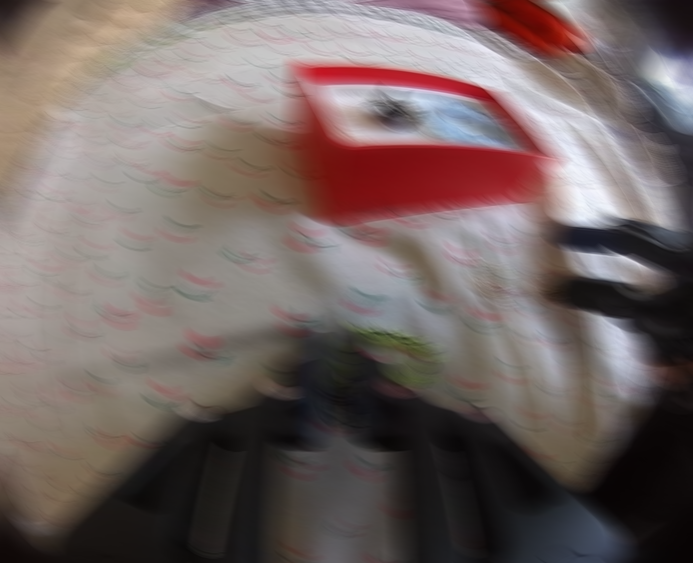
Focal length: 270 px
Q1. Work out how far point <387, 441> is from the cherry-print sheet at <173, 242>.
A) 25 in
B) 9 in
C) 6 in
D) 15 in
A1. C)

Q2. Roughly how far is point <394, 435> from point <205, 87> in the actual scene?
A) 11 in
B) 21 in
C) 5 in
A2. A)

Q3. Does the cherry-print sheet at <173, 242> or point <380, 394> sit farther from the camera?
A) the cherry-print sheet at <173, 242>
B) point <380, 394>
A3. A)

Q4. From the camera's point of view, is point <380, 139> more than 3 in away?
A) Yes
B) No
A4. A)

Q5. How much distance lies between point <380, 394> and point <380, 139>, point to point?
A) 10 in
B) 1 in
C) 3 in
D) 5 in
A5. D)

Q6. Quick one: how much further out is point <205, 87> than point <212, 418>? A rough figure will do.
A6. 4 in

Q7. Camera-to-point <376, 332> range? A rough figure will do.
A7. 5 in

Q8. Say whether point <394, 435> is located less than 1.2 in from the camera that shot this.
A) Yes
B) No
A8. B)

